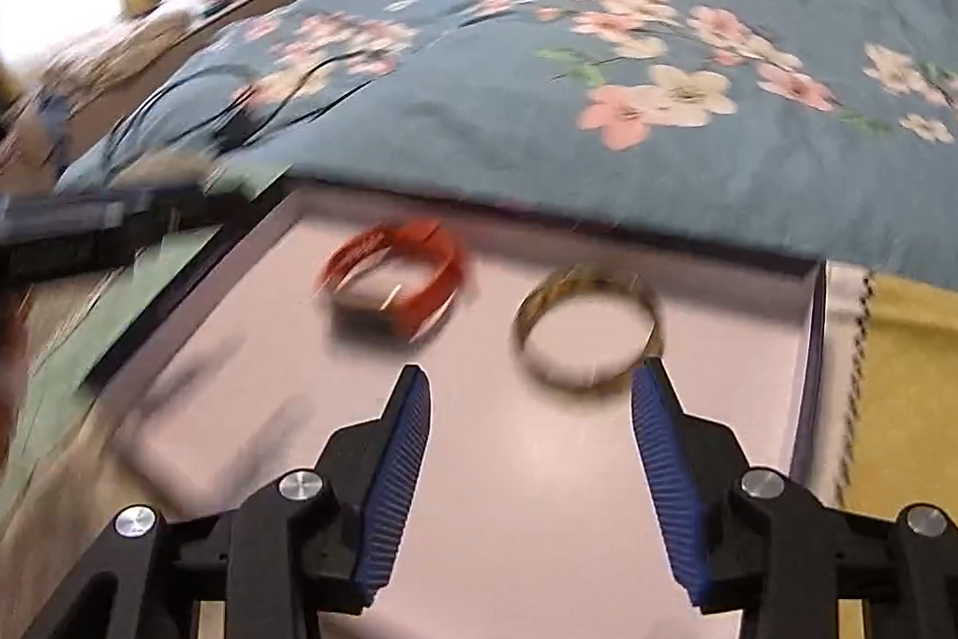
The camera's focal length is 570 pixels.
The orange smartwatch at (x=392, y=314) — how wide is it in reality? Approx. 67 millimeters
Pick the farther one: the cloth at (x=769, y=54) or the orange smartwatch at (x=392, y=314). The cloth
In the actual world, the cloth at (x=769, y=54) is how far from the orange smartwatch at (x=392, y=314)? Approx. 566 millimeters
